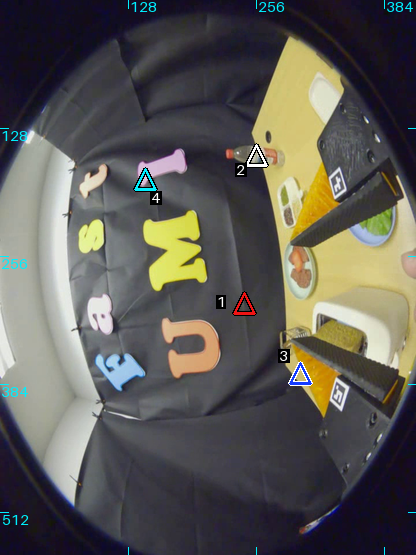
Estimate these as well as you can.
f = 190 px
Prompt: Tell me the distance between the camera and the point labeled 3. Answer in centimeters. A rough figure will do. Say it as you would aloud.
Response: sixty-one centimetres

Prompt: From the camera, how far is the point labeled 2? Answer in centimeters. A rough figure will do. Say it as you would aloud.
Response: fifty centimetres

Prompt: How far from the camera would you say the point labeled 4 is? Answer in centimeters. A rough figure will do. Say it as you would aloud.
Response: eighty-six centimetres

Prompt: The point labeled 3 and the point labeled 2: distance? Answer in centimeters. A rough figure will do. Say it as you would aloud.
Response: eighty-five centimetres

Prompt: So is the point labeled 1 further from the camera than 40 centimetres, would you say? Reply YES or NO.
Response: YES

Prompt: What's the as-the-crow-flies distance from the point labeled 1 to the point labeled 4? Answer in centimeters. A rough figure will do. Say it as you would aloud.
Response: eighty-eight centimetres

